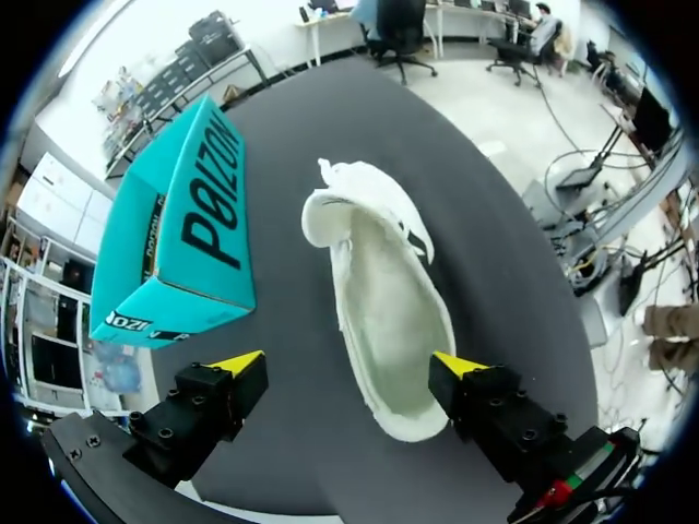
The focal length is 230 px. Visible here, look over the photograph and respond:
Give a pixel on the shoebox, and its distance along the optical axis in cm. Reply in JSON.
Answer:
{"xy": [176, 234], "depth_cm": 17.8}

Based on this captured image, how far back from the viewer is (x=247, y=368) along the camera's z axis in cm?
8.4

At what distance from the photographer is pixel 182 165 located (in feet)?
0.67

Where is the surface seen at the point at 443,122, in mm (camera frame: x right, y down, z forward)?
(167, -258, 327)

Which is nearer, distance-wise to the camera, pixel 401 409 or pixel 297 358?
pixel 401 409

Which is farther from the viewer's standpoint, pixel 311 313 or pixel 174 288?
pixel 311 313

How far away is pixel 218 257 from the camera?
242 millimetres

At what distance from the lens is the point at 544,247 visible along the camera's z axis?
22.5cm

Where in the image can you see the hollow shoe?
[382,296]

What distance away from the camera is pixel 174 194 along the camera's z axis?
0.18 metres

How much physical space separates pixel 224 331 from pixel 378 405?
9.81 inches

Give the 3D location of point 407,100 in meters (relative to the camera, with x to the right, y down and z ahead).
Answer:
(0.116, -0.337, 0.366)

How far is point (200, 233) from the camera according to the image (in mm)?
218

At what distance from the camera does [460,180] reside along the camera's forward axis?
282 millimetres

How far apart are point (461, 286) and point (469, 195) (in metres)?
0.13

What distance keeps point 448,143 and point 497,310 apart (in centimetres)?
26.4

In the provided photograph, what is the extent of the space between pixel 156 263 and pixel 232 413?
158mm

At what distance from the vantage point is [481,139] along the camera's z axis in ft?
3.92

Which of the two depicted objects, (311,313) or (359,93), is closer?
(311,313)
